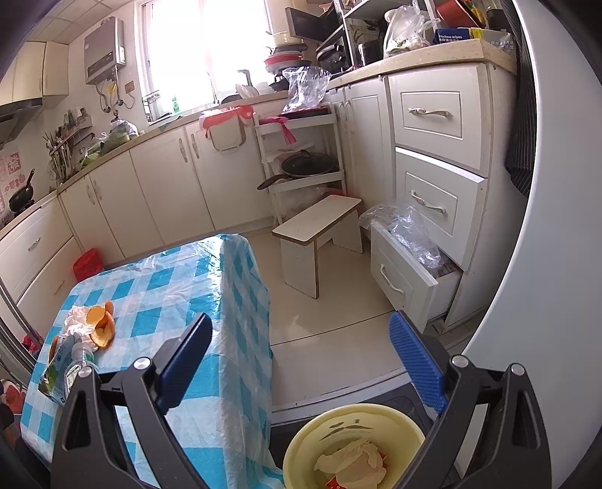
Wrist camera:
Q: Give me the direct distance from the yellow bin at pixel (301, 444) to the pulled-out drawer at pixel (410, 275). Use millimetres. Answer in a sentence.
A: The distance of the yellow bin at pixel (301, 444) from the pulled-out drawer at pixel (410, 275) is about 441 mm.
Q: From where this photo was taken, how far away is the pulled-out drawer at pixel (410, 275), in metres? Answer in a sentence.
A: Relative to the camera, the pulled-out drawer at pixel (410, 275) sits at a depth of 0.520 m.
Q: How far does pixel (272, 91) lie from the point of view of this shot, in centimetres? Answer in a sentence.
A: From the viewpoint of this photo, pixel (272, 91) is 130.2 cm away.
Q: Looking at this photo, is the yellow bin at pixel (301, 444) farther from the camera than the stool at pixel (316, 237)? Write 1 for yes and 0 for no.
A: 0
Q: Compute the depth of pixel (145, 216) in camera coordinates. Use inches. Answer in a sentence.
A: The estimated depth of pixel (145, 216) from the camera is 46.8 in.
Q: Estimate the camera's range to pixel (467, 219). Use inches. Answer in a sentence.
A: Pixel (467, 219) is at a depth of 15.3 in.
